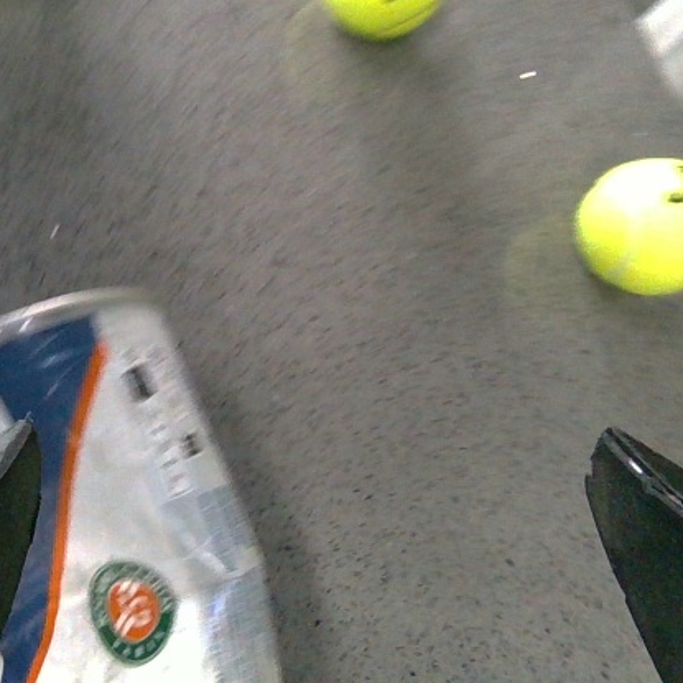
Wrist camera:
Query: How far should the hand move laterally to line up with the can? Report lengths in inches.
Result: left by 1.5
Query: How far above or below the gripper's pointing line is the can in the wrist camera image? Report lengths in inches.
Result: down by 3.6
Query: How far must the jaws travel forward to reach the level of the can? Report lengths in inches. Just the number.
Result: 1.7
